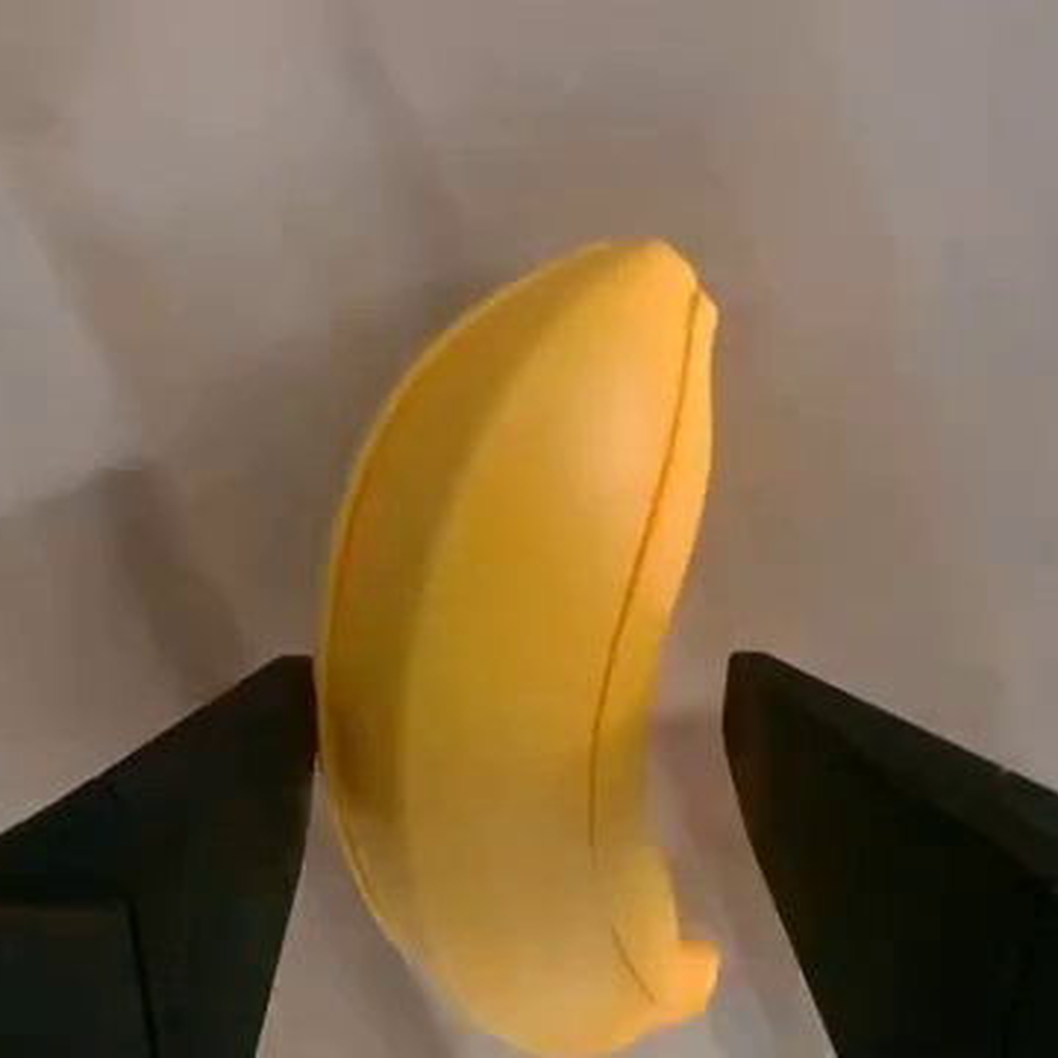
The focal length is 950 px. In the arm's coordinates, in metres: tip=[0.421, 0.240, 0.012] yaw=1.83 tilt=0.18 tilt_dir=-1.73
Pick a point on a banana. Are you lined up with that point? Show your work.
Banana: at (524, 498)
Going straight down, the gripper lands at: (535, 690)
Error right in the image ≈ 0.000 m
Error up in the image ≈ 0.026 m
Image right, in the arm's axes = (cos(yaw), sin(yaw)) = (cos(1.83), sin(1.83)) = (-0.256, 0.967)
Image up, in the arm's axes = (-sin(yaw), cos(yaw)) = (-0.967, -0.256)
Move = error right × image right + error up × image up = 0.000 × (-0.256, 0.967) + 0.026 × (-0.967, -0.256) = (-0.025, -0.007) m
Target = tip + move = (0.421, 0.240) + (-0.025, -0.007) = (0.396, 0.233) m
Length of the move = √((-0.025)² + (-0.007)²) = 0.026 m
Lined up (within 0.02 m)? 0.026 ≥ 0.02, so no
